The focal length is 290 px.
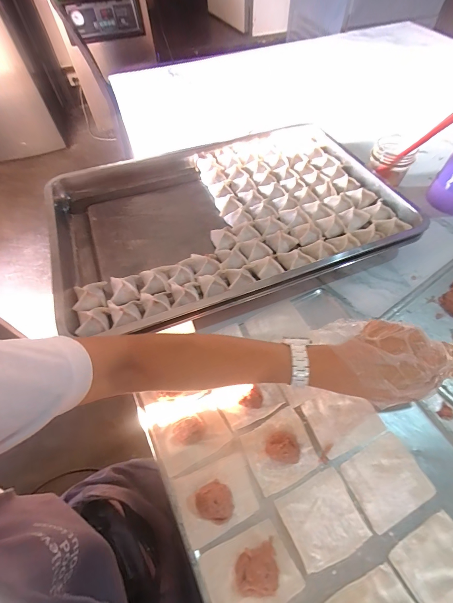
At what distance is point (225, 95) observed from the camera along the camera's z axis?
1.178 m

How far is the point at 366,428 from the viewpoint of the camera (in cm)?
36.4

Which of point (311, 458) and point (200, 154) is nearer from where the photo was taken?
point (311, 458)

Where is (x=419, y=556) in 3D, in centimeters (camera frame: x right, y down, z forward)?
(19.6, 25.9, 29.6)

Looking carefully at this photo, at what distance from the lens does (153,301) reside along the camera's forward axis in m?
0.419

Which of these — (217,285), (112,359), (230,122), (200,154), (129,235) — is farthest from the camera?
(230,122)

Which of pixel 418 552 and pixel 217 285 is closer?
pixel 418 552

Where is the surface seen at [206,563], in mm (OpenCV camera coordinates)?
(-21, 267, 297)

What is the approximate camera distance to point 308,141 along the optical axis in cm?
67.6

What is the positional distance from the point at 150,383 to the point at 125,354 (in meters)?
0.039

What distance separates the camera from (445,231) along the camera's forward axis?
0.546 metres

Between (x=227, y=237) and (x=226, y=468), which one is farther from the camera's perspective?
(x=227, y=237)

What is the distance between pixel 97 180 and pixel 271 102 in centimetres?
101.8

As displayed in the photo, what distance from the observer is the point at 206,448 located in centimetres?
35.9

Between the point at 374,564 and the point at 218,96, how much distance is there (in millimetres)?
1424

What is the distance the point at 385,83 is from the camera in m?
1.133

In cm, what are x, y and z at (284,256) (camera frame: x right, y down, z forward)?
(9.3, -7.2, 46.7)

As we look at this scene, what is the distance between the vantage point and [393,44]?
1037mm

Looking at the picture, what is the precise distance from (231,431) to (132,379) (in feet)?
0.512

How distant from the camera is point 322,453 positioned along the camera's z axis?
352 millimetres

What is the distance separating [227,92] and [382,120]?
0.669m

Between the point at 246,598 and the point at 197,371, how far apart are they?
0.732ft

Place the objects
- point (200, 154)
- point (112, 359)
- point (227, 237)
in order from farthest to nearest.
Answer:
point (200, 154), point (227, 237), point (112, 359)
